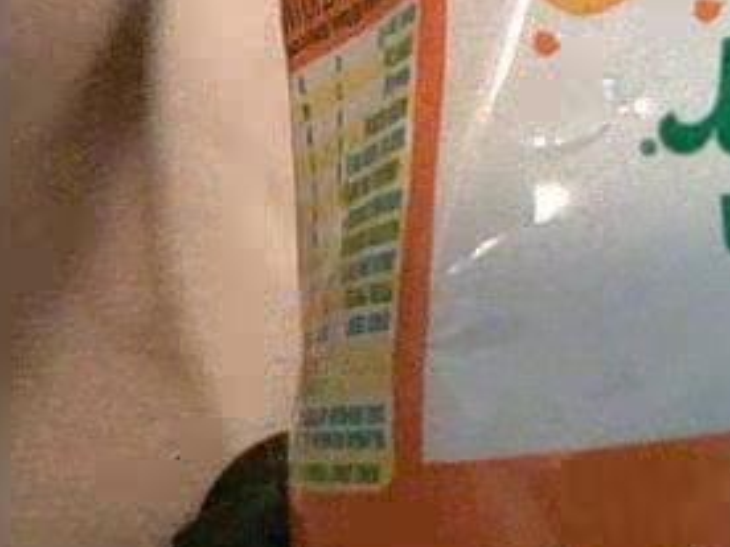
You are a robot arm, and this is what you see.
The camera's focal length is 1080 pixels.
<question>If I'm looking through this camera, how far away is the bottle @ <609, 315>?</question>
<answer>6.1 cm.</answer>
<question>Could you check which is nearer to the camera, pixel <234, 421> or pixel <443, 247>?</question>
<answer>Pixel <443, 247>.</answer>
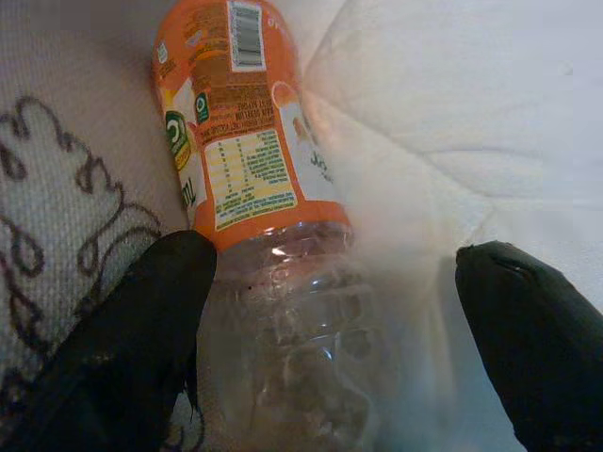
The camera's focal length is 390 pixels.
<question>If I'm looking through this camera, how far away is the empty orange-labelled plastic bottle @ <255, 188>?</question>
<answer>10.6 cm.</answer>
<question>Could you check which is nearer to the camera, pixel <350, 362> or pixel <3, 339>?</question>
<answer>Pixel <3, 339>.</answer>
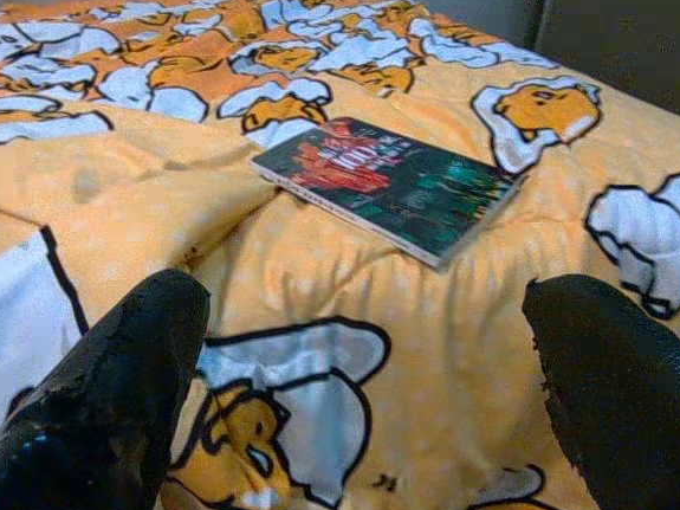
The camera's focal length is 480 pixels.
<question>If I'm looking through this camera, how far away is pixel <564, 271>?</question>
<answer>36.3 cm.</answer>
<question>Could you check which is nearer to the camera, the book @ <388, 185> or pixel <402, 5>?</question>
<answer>The book @ <388, 185>.</answer>
